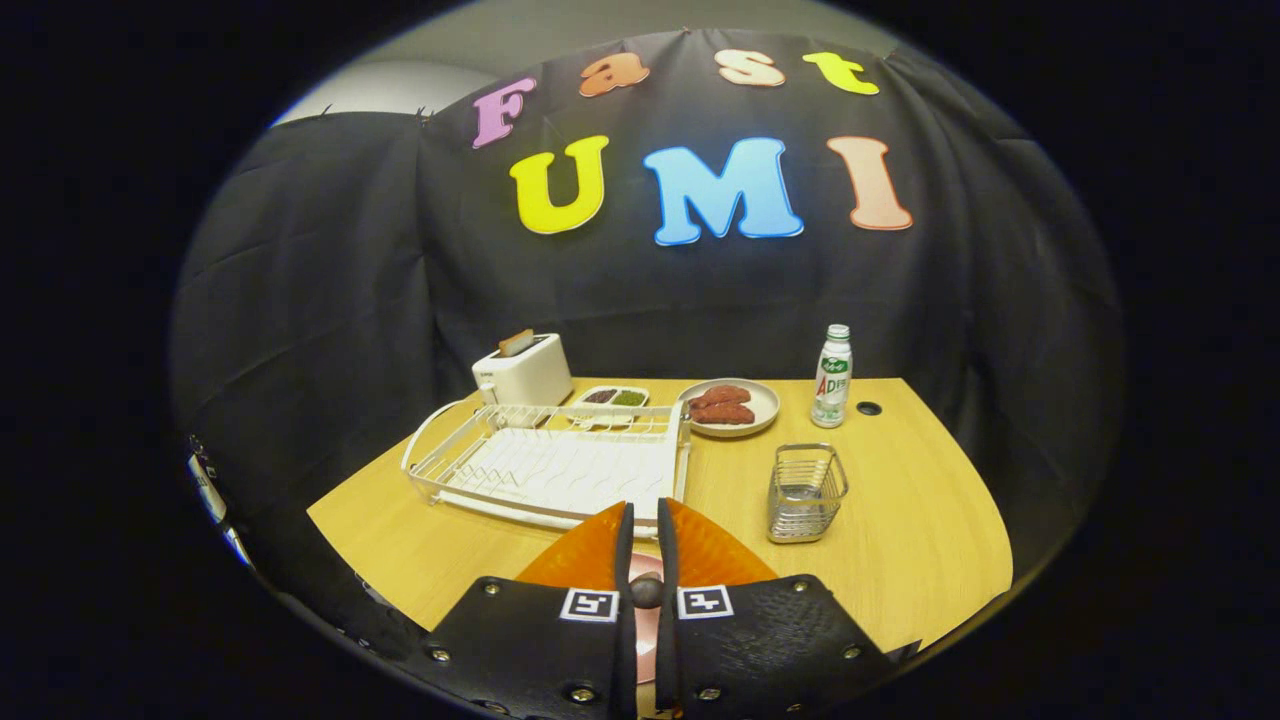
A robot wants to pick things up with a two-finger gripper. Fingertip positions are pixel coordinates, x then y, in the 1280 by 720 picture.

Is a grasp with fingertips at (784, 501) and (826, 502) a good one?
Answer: No

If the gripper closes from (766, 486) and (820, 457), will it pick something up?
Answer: Yes

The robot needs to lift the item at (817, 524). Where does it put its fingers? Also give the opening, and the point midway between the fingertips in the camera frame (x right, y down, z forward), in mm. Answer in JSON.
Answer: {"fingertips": [[765, 501], [843, 501]], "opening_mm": 90, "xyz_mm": [168, 160, 300]}

